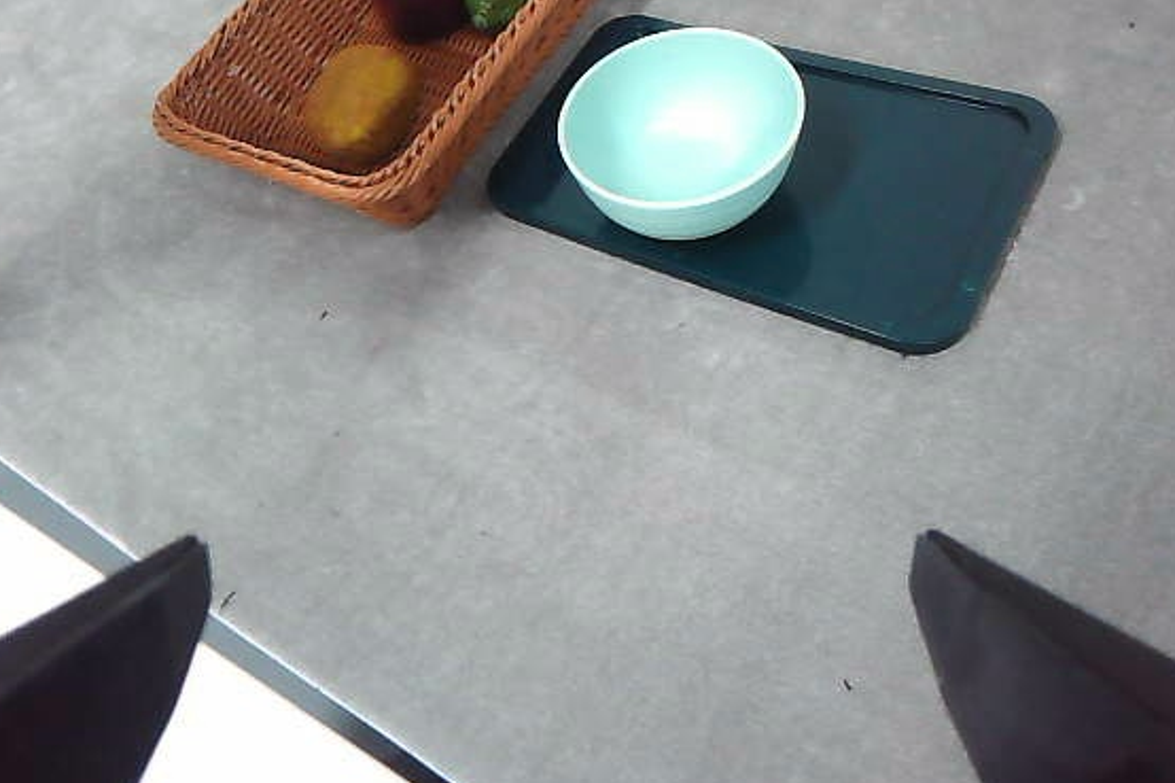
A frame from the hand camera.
Prompt: Would the mint-green bowl go between two walls 30 centimeters apart?
Response: yes

Prompt: How far away does the wicker basket sit from the point where this was shot? Measure in centimeters.
Response: 59.8

Prompt: From this vantage point, how far off is the golden fruit? Measure in centimeters.
Response: 53.0

Prompt: Please compute the straight-line distance between the wicker basket at [270, 51] and the dark flat plate at [925, 211]. Measure in centimeters.
Response: 39.9

